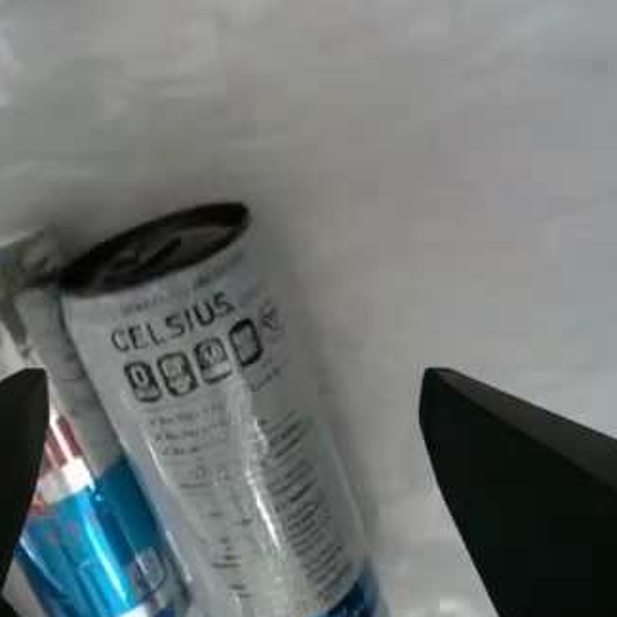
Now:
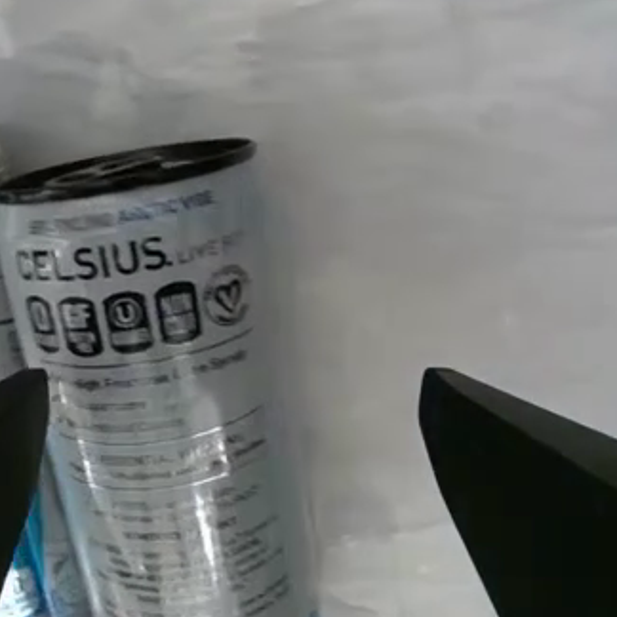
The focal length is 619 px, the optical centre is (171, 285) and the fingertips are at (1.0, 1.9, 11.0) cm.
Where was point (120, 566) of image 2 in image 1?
[206, 552]
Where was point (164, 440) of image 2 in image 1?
[221, 454]
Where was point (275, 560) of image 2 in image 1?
[326, 528]
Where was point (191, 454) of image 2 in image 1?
[245, 459]
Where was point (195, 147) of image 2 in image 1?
[200, 216]
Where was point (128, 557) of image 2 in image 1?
[210, 544]
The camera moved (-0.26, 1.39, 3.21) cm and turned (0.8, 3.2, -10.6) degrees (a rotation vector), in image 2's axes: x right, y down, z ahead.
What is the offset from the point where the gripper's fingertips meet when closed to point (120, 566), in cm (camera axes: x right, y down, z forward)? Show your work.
Match in image 1: (206, 552)
Lens distortion: small
With the camera's turn undone = (206, 552) rotated by (-0.8, -3.2, 10.6) degrees = (121, 561)
Shift in y = 561 - 566 = -5 px, too small to triangulate
Depth ≈ 12.4 cm
Right of the camera = (x - centre x) · depth / focal length = (120 - 171) · 12.4 / 619 = -1.0 cm
Down from the camera = (y - centre y) · depth / focal length = (566 - 285) · 12.4 / 619 = 5.6 cm
From the fingertips = (right, down, depth) - fingertips = (-1.0, 5.6, 12.4) - (1.0, 1.9, 11.0) = (-2.0, 3.7, 1.4) cm
Between the fingers? no
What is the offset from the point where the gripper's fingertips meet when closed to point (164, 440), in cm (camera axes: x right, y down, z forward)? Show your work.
Match in image 1: (221, 454)
Lens distortion: small
With the camera's turn undone = (221, 454) rotated by (-0.8, -3.2, 10.6) degrees = (154, 466)
Shift in y = 466 - 440 = 26 px
Pixels from centre = 466 - 285 = 181 px
Depth = (focal length · move down - pixels from centre · move ahead) / shift = (619 · 1.39 - 181 · 3.21) / 26 = (860.41 - 581.01) / 26 = 279.4 / 26 = 10.7 cm
Right of the camera = (x - centre x) · depth / focal length = (164 - 171) · 10.7 / 619 = -0.1 cm
Down from the camera = (y - centre y) · depth / focal length = (440 - 285) · 10.7 / 619 = 2.7 cm
From the fingertips = (right, down, depth) - fingertips = (-0.1, 2.7, 10.7) - (1.0, 1.9, 11.0) = (-1.1, 0.8, -0.3) cm
Between the fingers? yes
